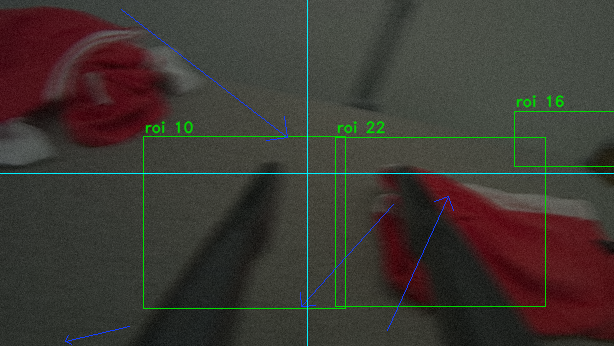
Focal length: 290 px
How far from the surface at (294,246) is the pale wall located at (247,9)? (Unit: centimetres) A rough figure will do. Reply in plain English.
It comes to 68 centimeters.
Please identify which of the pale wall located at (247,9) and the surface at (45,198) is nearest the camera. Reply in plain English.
Pretty sure it's the surface at (45,198).
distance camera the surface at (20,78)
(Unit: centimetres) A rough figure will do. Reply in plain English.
Around 24 centimeters.
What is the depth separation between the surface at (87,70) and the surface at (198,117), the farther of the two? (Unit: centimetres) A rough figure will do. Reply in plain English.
Approximately 6 centimeters.
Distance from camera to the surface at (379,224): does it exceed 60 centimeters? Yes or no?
no
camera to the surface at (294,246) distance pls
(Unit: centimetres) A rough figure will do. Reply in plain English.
Its depth is about 21 centimeters.
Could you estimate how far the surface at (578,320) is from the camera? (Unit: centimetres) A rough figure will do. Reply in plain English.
I'd say 21 centimeters.
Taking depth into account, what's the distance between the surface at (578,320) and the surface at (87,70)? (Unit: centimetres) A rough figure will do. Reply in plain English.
Roughly 47 centimeters in a straight line.
